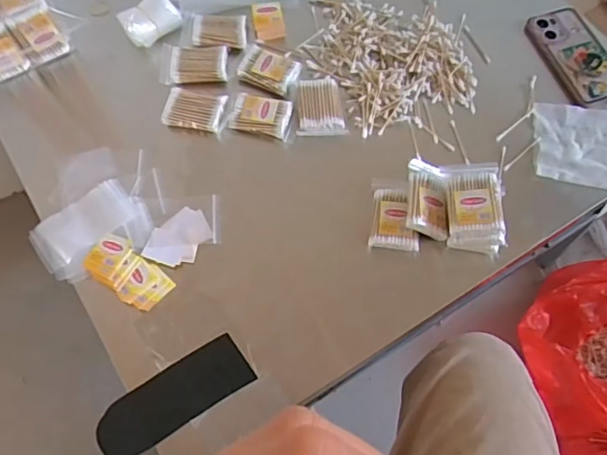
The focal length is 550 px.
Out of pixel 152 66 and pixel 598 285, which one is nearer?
pixel 152 66

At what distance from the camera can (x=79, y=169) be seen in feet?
2.259

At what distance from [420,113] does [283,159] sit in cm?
18.9

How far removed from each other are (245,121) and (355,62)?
17.1 cm

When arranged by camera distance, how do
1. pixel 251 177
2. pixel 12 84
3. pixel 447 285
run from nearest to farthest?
pixel 447 285, pixel 251 177, pixel 12 84

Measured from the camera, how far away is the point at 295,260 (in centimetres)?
63.6

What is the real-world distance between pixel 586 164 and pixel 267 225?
0.403 meters

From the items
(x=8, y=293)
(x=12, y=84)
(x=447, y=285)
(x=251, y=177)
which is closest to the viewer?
(x=447, y=285)

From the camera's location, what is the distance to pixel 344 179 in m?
0.682

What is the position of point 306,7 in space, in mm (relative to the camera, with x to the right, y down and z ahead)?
(5, -314, 803)

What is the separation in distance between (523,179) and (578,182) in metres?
0.064

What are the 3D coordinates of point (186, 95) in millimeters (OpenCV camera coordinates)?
(-152, -171, 728)

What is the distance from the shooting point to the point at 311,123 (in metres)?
0.703

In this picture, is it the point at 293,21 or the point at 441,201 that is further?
the point at 293,21

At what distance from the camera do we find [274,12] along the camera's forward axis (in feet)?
2.549

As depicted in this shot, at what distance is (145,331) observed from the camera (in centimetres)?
61.1

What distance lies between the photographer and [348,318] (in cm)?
59.5

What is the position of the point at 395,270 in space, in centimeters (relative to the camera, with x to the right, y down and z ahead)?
(10.6, 5.0, 63.0)

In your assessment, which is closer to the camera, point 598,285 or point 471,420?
point 471,420

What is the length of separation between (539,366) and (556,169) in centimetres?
42.3

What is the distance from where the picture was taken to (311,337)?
592 mm

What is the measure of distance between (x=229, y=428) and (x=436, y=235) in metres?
0.313

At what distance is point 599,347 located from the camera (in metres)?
0.986
